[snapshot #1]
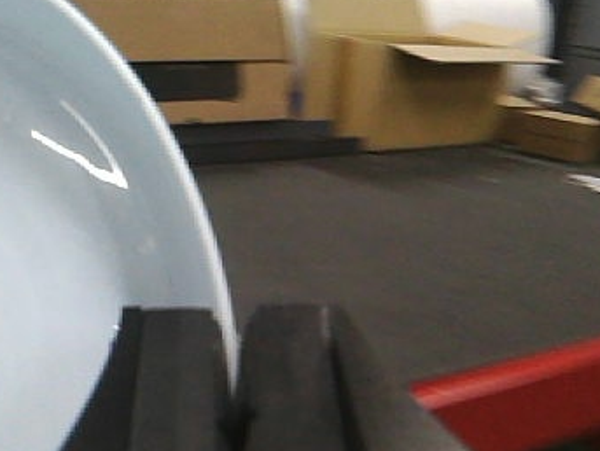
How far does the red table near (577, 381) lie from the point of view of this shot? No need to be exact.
89 centimetres
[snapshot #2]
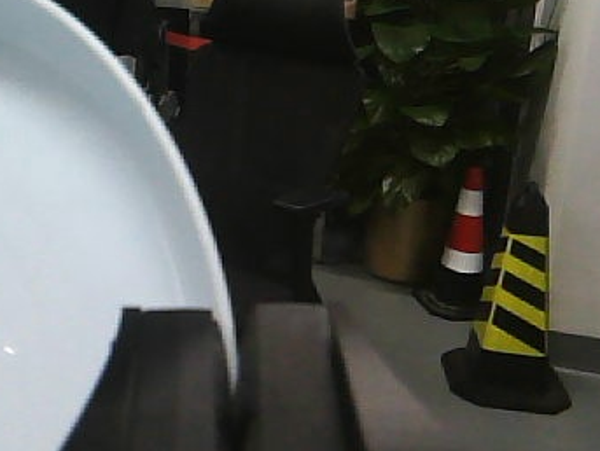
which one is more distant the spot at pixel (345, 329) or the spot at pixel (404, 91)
the spot at pixel (404, 91)
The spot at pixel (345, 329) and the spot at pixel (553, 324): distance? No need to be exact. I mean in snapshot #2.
263 centimetres
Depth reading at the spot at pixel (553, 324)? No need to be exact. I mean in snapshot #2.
263 centimetres
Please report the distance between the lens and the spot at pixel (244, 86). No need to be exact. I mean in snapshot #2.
199 centimetres
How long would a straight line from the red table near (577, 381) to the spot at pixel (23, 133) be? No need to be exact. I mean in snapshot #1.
80 centimetres
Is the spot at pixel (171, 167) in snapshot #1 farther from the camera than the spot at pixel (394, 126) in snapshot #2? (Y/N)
N
